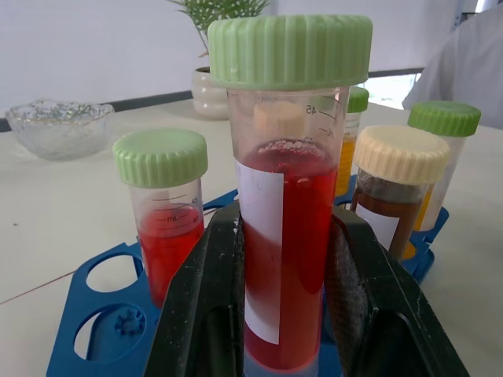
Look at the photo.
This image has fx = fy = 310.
For the cream cap at x=404, y=155, the width is 34 millimetres.
In this image, the depth of the cream cap at x=404, y=155 is roughly 115 millimetres.
